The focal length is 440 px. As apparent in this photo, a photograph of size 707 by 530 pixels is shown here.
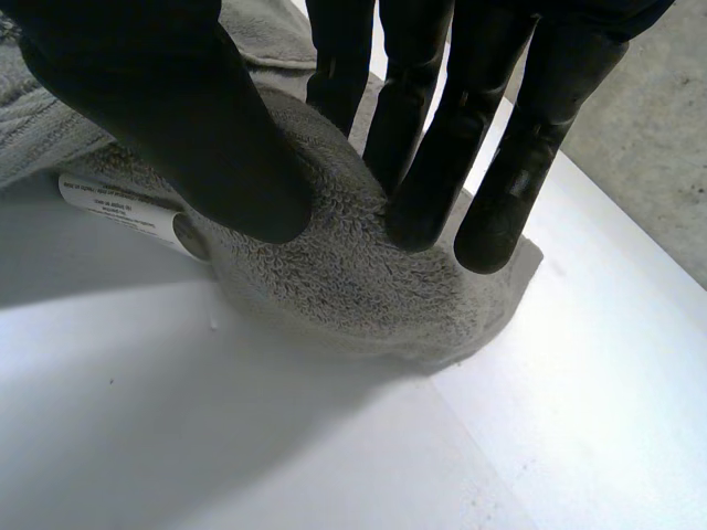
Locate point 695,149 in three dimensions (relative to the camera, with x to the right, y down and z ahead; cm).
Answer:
(42.9, -13.9, 53.5)

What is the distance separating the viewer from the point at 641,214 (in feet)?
1.921

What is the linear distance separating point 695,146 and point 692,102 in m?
0.054

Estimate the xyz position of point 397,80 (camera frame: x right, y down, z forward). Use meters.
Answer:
(0.016, -0.060, 0.143)

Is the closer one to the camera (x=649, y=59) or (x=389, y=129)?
(x=389, y=129)

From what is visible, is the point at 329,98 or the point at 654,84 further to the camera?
the point at 654,84

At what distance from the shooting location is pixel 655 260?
1.726 ft

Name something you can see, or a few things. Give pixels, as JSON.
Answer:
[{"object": "white label", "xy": [112, 204]}]

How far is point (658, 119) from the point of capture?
55.4cm

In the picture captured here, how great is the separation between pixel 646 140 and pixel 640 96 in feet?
0.190

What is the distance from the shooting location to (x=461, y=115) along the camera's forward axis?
126 millimetres

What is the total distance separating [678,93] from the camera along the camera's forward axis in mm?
535

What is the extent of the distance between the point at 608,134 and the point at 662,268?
0.200 meters

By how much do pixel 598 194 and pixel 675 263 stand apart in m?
0.129

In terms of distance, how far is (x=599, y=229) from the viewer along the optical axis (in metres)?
0.496

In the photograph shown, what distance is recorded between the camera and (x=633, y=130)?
0.574 m

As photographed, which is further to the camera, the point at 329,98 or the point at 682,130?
the point at 682,130

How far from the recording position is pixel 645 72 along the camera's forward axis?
1.817ft
